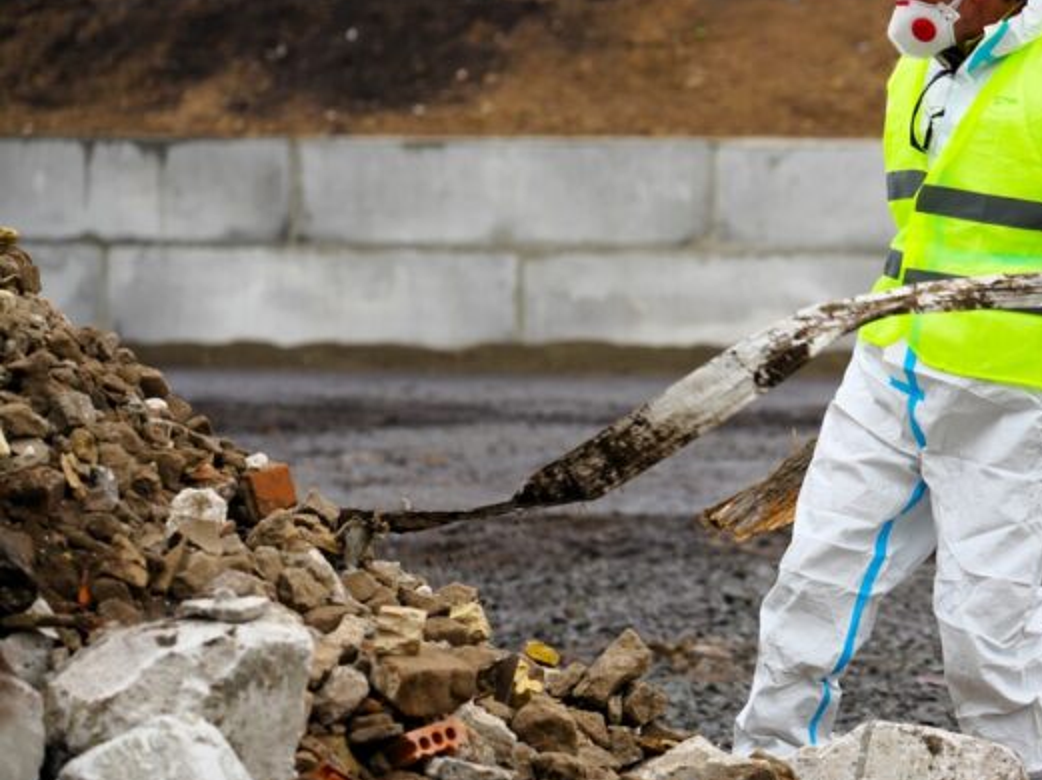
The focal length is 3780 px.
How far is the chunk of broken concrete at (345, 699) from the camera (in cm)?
643.0
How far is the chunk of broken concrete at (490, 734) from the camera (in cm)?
680.8
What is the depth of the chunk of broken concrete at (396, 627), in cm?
699.8
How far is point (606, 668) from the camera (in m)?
7.649
